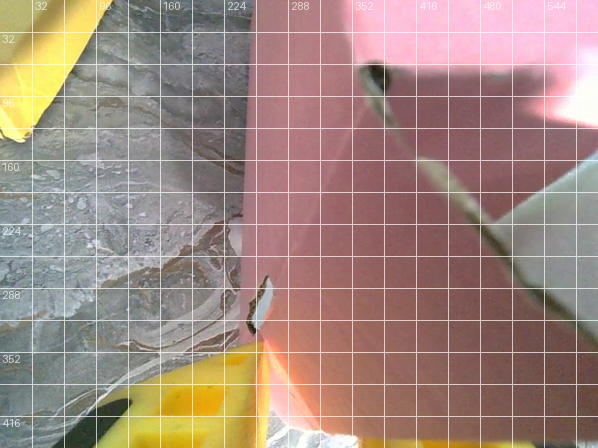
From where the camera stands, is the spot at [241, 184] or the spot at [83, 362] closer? the spot at [83, 362]
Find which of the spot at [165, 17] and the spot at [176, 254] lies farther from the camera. the spot at [165, 17]
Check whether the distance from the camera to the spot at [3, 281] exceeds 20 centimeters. nope
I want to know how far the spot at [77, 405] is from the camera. 12.9 centimeters
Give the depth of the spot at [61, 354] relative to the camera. 13.2 centimeters
